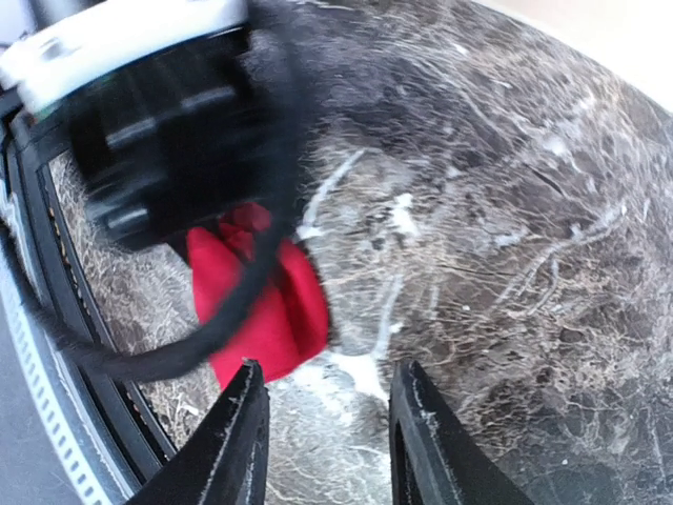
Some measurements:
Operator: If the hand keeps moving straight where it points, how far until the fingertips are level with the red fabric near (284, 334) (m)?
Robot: 0.047 meters
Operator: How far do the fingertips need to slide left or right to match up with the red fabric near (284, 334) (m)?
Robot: Left by 0.018 meters
